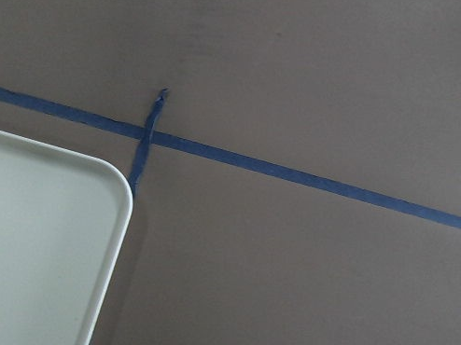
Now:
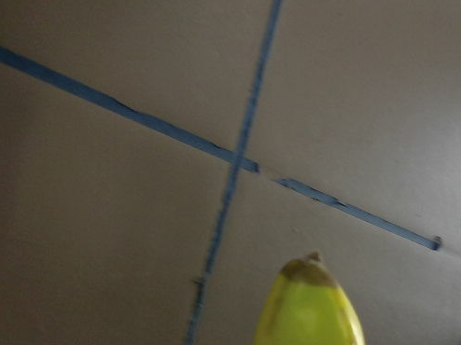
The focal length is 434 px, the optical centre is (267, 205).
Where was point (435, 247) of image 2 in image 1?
out of view
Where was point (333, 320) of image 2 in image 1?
out of view
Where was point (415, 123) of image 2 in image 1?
out of view
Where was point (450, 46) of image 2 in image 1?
out of view
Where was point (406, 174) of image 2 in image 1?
out of view
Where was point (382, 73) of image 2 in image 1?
out of view
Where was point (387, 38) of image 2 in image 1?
out of view
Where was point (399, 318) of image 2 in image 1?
out of view
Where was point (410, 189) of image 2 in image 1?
out of view
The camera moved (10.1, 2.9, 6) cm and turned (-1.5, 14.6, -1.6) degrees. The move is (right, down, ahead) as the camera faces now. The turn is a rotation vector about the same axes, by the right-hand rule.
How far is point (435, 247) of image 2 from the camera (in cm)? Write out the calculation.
Same point in image 1: out of view, so can't triangulate
Depth ≈ 43.5 cm
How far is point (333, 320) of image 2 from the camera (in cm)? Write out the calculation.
Same point in image 1: out of view, so can't triangulate
Depth ≈ 12.4 cm
